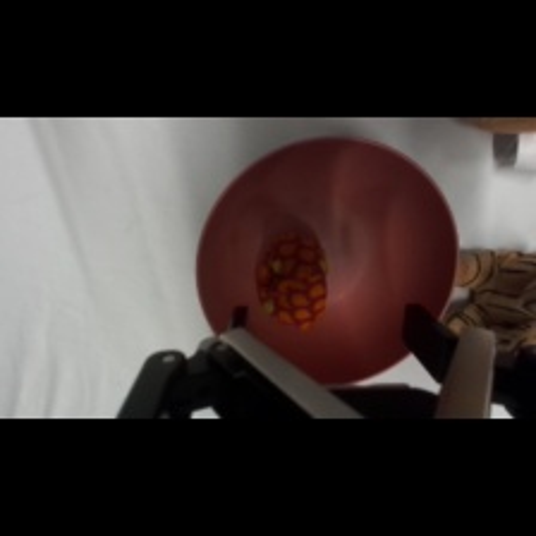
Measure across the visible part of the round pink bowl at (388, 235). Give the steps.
True size ≈ 17.4 cm
Opposite edges: (221, 200), (444, 309)
Apparent size = √((444 − 221)² + (309 − 200)²) = 248 px
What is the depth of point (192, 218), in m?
0.240
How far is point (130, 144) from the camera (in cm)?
22.3
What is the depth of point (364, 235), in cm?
24.1
